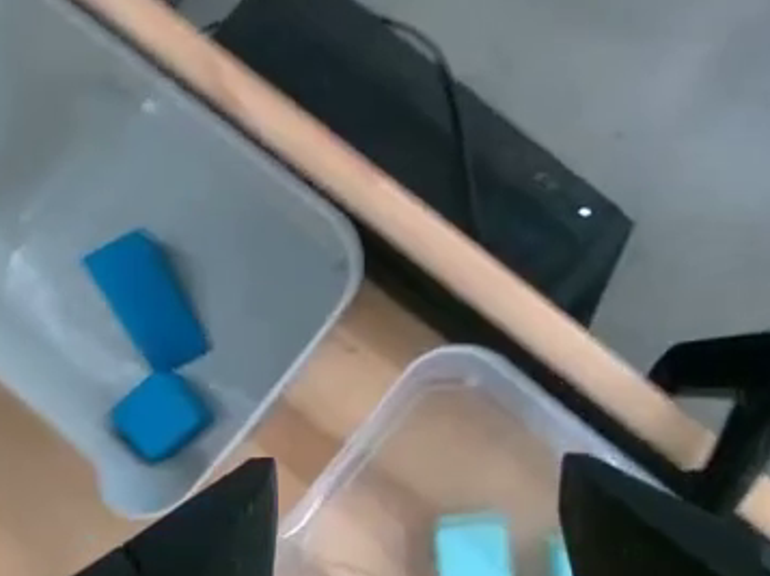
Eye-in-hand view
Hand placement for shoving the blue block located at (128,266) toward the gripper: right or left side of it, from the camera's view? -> left
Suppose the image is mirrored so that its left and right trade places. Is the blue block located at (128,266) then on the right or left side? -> right
